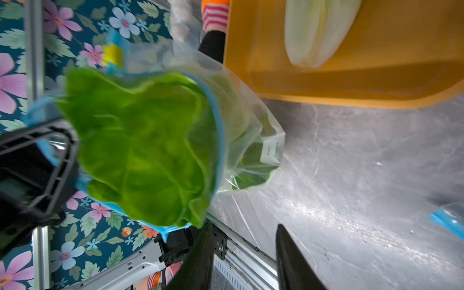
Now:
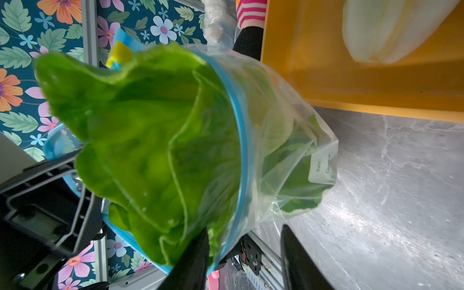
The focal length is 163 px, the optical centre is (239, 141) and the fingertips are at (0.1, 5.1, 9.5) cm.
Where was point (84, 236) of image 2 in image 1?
[59, 199]
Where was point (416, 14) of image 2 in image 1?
[326, 34]
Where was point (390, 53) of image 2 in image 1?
[314, 60]
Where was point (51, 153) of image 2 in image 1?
[30, 120]
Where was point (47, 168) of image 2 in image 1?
[26, 132]
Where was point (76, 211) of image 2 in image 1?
[52, 175]
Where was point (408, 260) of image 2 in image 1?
[331, 212]
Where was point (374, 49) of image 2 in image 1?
[303, 56]
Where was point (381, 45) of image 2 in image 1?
[307, 54]
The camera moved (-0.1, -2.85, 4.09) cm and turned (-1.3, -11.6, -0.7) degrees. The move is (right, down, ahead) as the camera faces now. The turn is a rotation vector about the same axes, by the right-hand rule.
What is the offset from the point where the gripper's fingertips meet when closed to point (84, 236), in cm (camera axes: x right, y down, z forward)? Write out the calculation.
Same point in image 1: (59, 199)
Lens distortion: small
Without the rotation = (59, 199) rotated by (1.3, 11.6, 0.7) degrees = (120, 184)
Shift in y = 184 − 236 = -52 px
Pixels from centre = 184 − 141 = 43 px
Depth = (focal length × move down − pixels from centre × move ahead) ÷ shift = (163 × (-2.85) − 43 × 4.09) ÷ (-52) = (-464.55 − 175.87) ÷ (-52) = -640.42 ÷ (-52) = 12.3 cm
Right of the camera ≈ -11.8 cm
Down from the camera ≈ 6.8 cm
Offset = (right, down, depth) − fingertips = (-11.8, 6.8, 12.3) − (0.1, 5.1, 9.5) = (-11.9, 1.7, 2.8) cm
Would the fingertips close on that exact spot? no
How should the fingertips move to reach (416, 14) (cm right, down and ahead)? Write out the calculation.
Same point in image 1: (326, 34)
Lens distortion: small, but non-square pixels can throw off triangulation
Depth by eye ≈ 13.8 cm
Right of the camera ≈ 15.1 cm
Down from the camera ≈ -10.1 cm
Offset = (right, down, depth) − fingertips = (15.1, -10.1, 13.8) − (0.1, 5.1, 9.5) = (15.0, -15.2, 4.3) cm
Would the fingertips close on that exact spot? no
